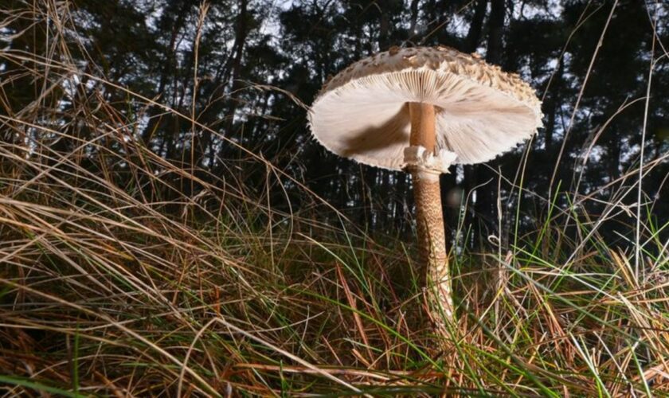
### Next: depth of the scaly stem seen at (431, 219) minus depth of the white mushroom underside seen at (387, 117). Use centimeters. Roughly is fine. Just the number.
-6

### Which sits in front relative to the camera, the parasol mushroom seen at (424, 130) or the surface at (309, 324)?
surface at (309, 324)

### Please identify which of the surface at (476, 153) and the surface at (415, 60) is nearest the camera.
surface at (415, 60)

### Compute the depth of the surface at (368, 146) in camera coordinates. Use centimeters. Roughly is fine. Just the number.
42

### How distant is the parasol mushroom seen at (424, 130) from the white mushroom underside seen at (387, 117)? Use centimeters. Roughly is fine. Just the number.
5

